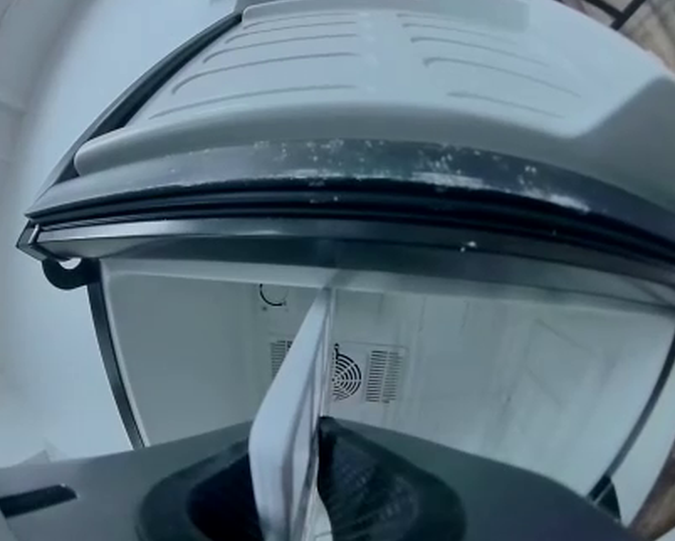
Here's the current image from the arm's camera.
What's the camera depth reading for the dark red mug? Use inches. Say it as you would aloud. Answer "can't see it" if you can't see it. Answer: can't see it
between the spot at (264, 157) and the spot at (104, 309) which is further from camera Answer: The spot at (104, 309)
